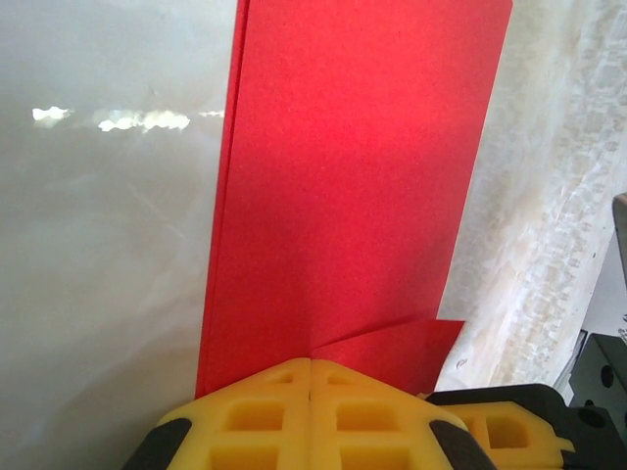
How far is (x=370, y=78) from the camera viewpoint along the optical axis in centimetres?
8.2

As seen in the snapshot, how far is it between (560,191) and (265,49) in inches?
8.94

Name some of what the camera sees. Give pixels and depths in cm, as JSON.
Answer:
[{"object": "folded red sheet", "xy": [343, 196], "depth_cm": 8.6}]

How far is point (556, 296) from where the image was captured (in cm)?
32.0

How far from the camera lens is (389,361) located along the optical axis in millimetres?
126

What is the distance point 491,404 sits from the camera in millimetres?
102

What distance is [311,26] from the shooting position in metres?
0.067

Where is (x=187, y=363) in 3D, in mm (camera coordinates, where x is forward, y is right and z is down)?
(71, -22, 23)

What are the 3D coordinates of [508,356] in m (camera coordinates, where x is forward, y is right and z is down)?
(0.255, 0.135, 0.079)

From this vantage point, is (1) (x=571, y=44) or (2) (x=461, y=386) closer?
(1) (x=571, y=44)

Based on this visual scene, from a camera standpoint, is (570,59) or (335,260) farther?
(570,59)

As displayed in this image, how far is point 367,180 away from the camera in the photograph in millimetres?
91

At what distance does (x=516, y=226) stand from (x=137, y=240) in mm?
179

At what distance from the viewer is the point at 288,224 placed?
0.077 meters

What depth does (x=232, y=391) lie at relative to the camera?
0.074 m

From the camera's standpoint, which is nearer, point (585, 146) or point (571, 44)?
point (571, 44)

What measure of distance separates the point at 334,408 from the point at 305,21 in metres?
0.068

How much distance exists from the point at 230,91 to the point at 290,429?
0.055 meters
